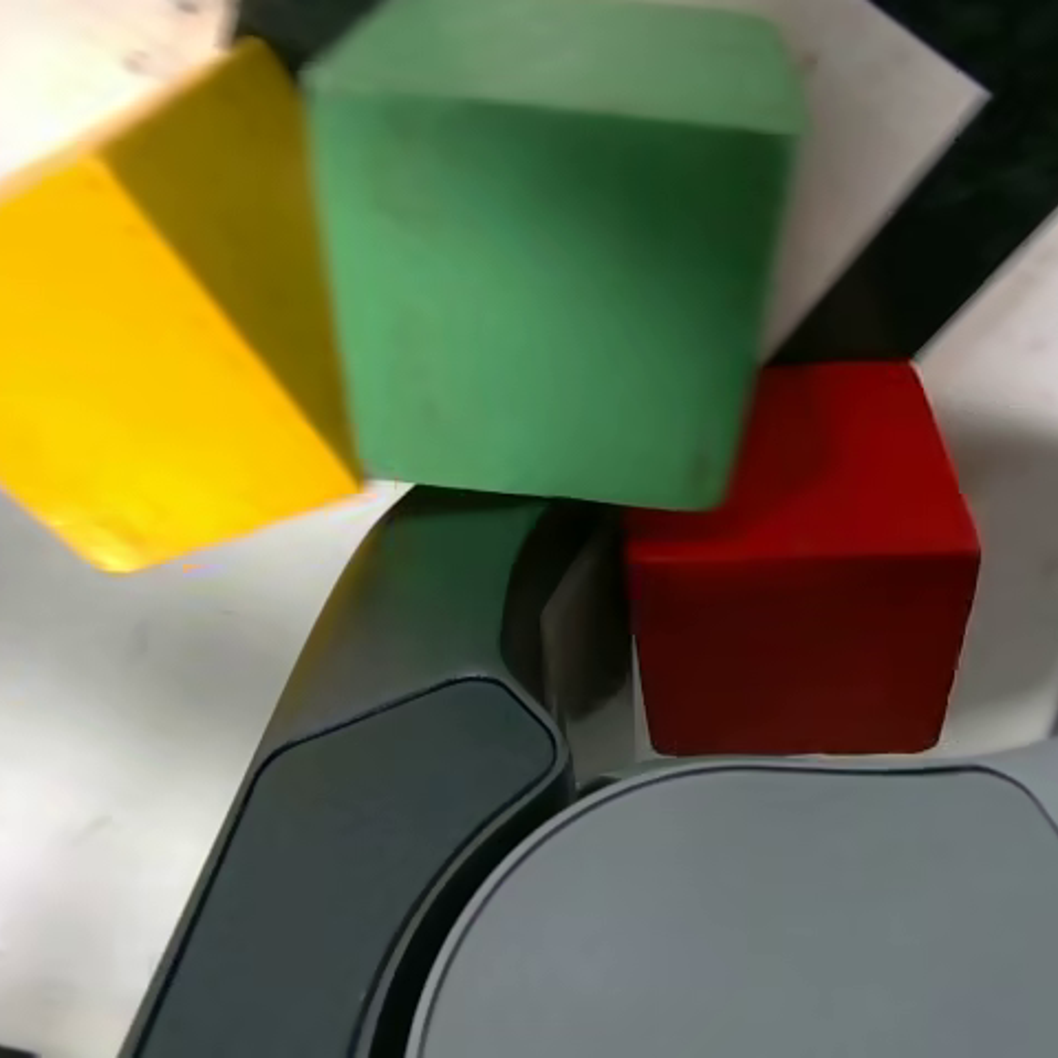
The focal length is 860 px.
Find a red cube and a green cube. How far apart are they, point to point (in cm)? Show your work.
Red cube: at (801, 560), depth: about 9.4 cm
Green cube: at (538, 245), depth: about 7.2 cm
Difference across the image: about 3.8 cm
Depth difference = 9.4 - 7.2 = 2.2 cm
Total distance = sqrt(difference across the image^2 + depth difference^2) = sqrt(3.8^2 + 2.2^2) = 4.4 cm
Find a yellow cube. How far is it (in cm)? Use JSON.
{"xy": [109, 331], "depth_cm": 7.9}
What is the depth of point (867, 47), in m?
0.094
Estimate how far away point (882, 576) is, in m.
0.094
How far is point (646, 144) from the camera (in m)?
0.066
